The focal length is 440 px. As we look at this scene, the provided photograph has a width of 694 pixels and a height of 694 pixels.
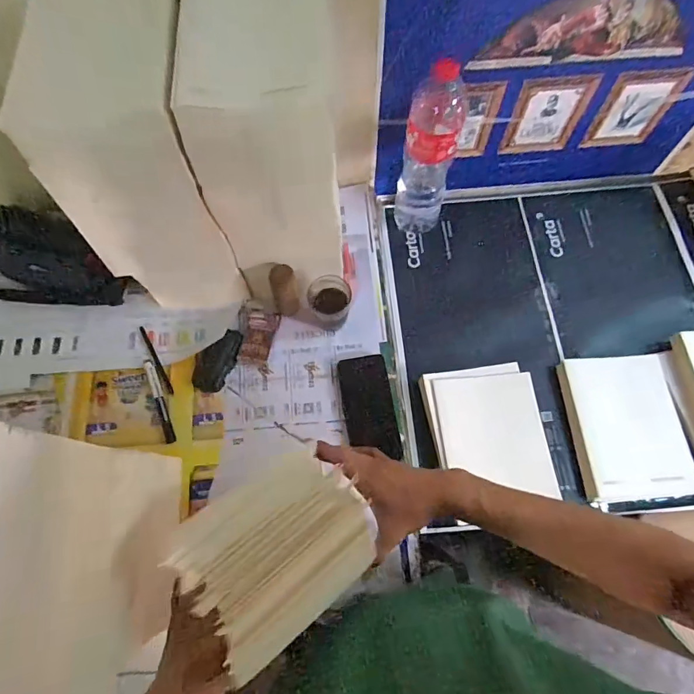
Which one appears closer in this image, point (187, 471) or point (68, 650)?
point (68, 650)

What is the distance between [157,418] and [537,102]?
82.2 cm

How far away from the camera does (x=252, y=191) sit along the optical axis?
725 mm

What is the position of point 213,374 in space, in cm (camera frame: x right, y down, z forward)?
(-22.3, 4.5, 73.3)

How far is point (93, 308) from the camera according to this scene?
2.634ft

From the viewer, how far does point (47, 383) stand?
74.6 cm

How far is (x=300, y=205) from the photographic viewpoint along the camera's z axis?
765mm

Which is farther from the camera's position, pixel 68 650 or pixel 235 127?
pixel 235 127

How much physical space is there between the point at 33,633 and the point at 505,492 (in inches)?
17.55

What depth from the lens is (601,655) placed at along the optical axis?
392mm

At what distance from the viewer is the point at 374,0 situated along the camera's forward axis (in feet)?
1.868

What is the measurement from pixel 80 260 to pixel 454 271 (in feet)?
2.331

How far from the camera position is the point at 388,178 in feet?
2.898

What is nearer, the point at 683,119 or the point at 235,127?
the point at 235,127

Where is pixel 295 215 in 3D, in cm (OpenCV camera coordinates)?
(-9.0, -23.0, 77.1)

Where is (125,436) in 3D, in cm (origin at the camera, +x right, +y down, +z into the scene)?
(-35.6, 14.3, 70.5)

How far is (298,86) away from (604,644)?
75.2 cm

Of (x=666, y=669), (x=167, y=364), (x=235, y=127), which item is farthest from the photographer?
(x=167, y=364)

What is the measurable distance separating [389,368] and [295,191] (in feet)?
1.121

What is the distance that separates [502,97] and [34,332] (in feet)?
2.943

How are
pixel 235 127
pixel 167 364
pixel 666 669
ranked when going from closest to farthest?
pixel 666 669 → pixel 235 127 → pixel 167 364

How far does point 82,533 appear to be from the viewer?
420 millimetres

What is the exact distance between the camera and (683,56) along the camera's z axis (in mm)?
676
